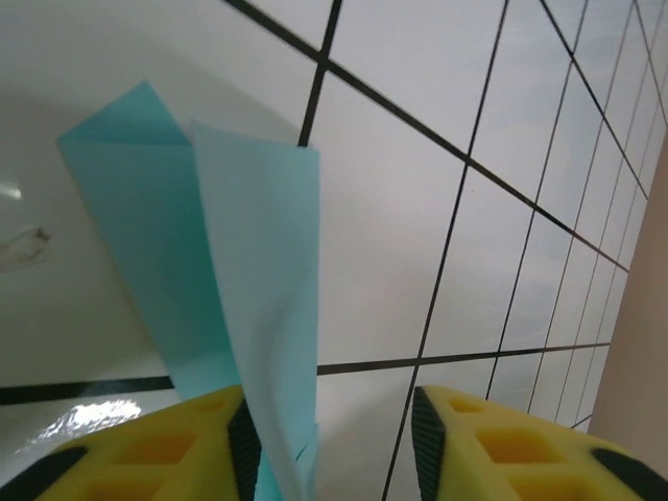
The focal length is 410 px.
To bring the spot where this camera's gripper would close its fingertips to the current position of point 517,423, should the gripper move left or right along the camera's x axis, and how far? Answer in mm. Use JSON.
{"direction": "right", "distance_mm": 31}

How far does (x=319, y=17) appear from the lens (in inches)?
4.79

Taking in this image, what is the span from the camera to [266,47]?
0.111 metres

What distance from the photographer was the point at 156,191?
0.097 meters

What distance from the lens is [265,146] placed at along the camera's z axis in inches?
4.58

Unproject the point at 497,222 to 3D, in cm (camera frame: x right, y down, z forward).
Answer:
(9.3, -1.7, 23.3)

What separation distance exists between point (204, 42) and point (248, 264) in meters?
0.058

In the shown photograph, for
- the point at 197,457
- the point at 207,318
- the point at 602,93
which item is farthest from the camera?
the point at 602,93

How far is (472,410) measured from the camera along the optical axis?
7.7 centimetres

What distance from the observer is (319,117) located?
129mm

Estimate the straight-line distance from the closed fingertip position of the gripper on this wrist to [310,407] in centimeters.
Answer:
6.2

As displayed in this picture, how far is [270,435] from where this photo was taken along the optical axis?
0.369ft

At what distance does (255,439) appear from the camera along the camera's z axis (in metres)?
0.089

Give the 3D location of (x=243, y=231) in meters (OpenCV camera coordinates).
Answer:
(-0.024, -0.006, 0.114)

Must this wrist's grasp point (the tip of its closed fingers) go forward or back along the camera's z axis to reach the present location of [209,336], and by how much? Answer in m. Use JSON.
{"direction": "forward", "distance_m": 0.021}

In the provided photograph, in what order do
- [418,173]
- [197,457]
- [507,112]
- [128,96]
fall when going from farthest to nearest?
[507,112], [418,173], [128,96], [197,457]

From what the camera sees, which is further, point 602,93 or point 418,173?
point 602,93

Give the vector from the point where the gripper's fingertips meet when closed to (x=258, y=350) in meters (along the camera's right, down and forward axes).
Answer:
(-0.023, -0.005, 0.029)

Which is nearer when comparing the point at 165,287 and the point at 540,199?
the point at 165,287

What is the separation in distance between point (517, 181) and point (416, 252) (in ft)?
0.335

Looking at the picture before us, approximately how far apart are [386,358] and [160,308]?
10.7 centimetres

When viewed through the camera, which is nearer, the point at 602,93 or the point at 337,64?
the point at 337,64

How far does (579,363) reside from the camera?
448mm

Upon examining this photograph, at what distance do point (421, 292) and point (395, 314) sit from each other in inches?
0.79

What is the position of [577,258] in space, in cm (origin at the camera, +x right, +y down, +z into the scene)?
(21.8, 0.5, 36.3)

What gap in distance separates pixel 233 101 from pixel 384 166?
66mm
